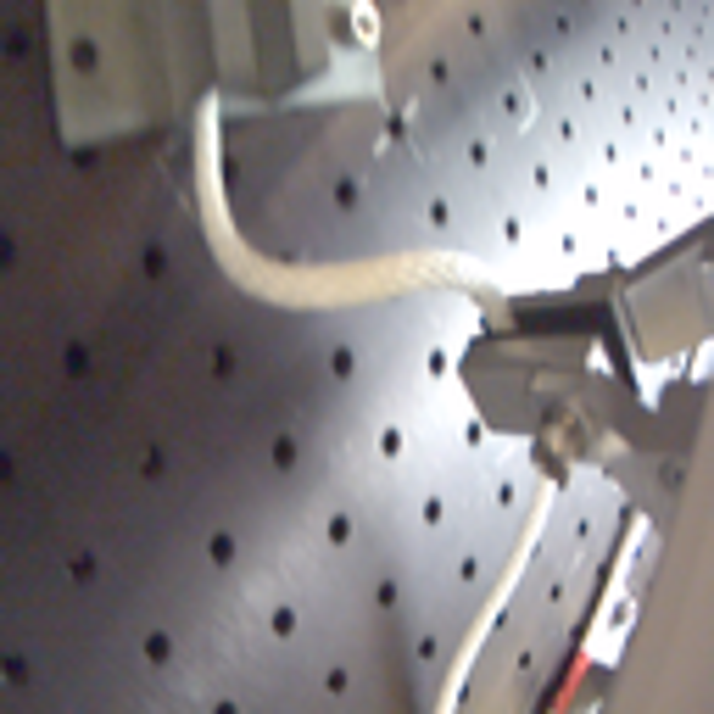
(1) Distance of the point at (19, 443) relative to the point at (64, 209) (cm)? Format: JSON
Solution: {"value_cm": 4.0}
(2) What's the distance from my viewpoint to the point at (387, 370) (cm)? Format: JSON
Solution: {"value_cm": 17.0}
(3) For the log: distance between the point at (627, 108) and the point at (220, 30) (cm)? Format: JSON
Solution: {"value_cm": 21.7}
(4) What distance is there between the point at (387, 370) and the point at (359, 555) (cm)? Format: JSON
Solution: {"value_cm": 4.1}
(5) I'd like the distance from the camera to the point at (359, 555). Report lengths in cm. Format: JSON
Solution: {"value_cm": 16.6}
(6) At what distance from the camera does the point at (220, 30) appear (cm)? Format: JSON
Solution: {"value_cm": 10.7}
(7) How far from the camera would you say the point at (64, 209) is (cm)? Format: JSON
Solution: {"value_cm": 11.7}
